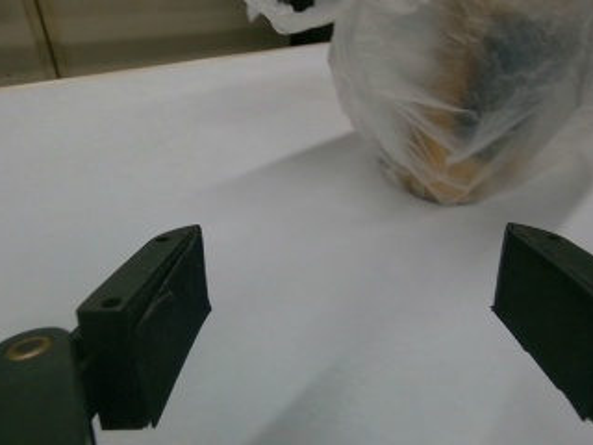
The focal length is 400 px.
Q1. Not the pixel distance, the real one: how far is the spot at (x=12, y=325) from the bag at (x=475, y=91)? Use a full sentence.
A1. The direct distance between the spot at (x=12, y=325) and the bag at (x=475, y=91) works out to 24.5cm.

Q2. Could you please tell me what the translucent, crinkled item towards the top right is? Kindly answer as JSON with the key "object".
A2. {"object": "plastic bag"}

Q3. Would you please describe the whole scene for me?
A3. A wrist or gripper camera looks across a plain white surface, with dark gripper jaws at the left and right edges. Towards the top right there is a translucent plastic bag with something brown and dark inside it. The surface carries soft shadows, and a tan background shows at the top left.

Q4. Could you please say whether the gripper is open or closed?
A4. The gripper is open.

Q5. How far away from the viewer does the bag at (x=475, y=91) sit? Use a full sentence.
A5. Looking through the camera, the bag at (x=475, y=91) is about 20.9cm away.

